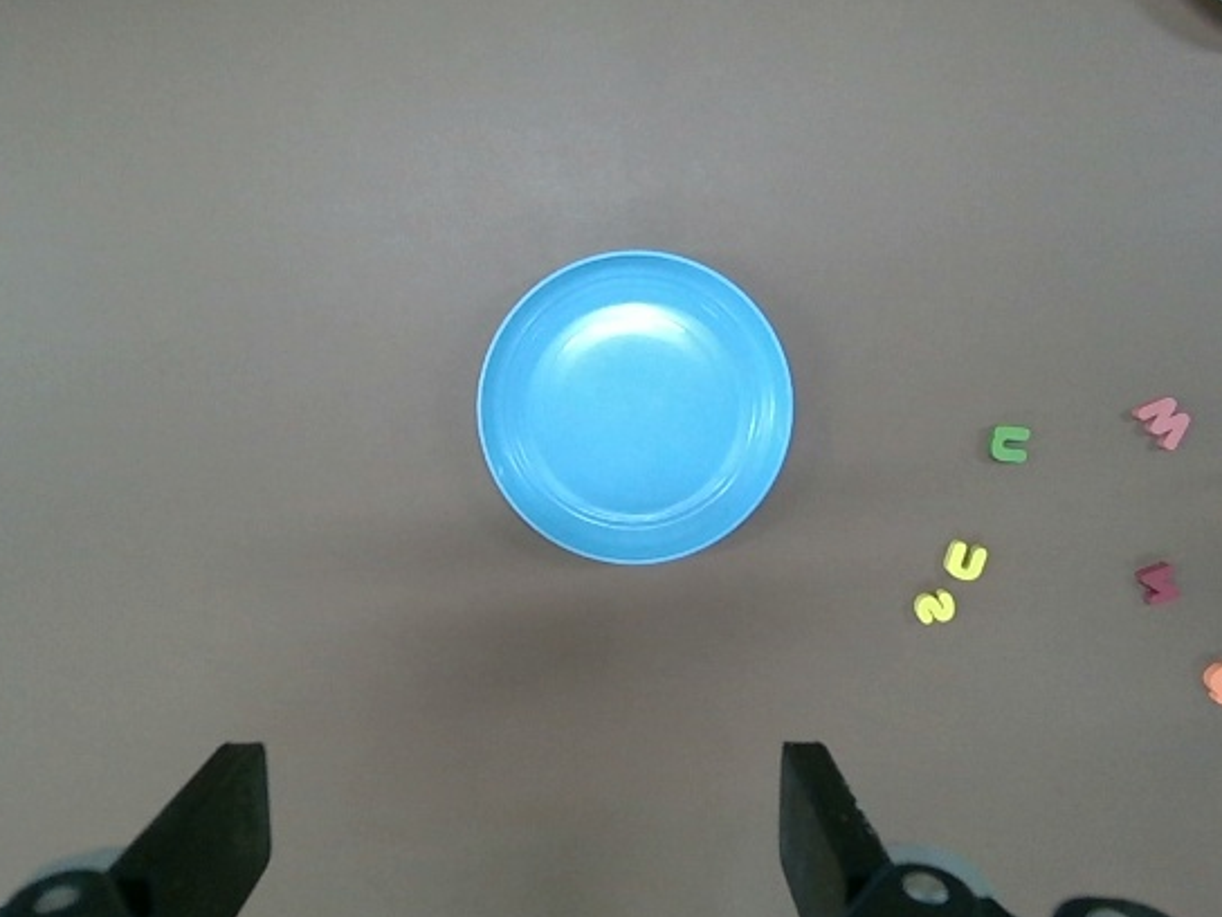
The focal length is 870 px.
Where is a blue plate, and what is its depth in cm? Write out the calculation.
Location: (636, 394)
Edge pixels: (524, 518), (745, 297)
Size in pixels = sqrt((745 - 524)^2 + (518 - 297)^2) = 313 px
Physical size ≈ 19.6 cm
Depth = focal length * physical size / size in pixels = 870 * 19.6 / 313 = 54.5 cm
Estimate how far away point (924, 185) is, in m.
0.553
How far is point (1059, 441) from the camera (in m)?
0.573
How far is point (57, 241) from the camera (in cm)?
56.0
